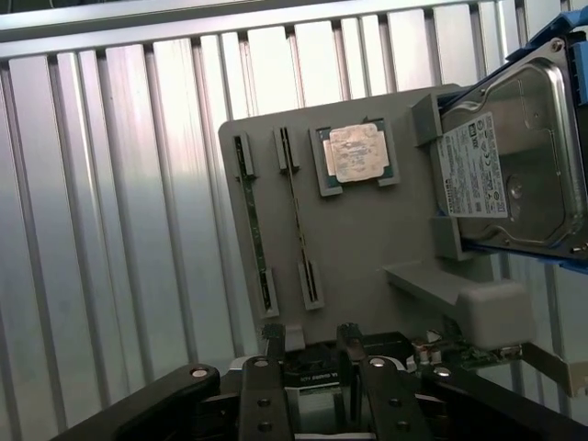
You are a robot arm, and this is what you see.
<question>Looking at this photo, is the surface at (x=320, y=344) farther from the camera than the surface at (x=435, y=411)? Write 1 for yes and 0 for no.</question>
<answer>1</answer>
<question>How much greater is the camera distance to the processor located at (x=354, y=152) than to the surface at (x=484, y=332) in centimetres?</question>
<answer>By about 11.9 cm.</answer>
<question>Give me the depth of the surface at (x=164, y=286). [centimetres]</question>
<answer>Its depth is about 30.6 cm.</answer>
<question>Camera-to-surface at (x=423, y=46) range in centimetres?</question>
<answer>Its depth is about 30.8 cm.</answer>
